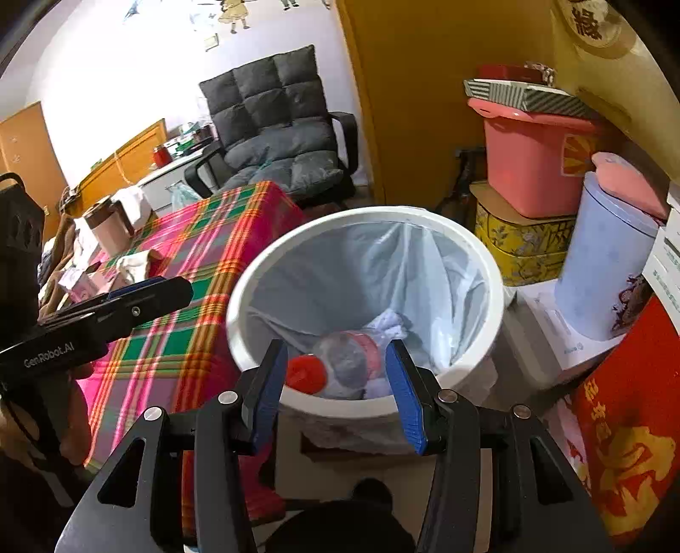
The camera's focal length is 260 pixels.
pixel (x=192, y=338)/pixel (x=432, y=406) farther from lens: pixel (x=192, y=338)
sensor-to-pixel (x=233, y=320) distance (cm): 21.5
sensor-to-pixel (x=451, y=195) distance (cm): 56.6
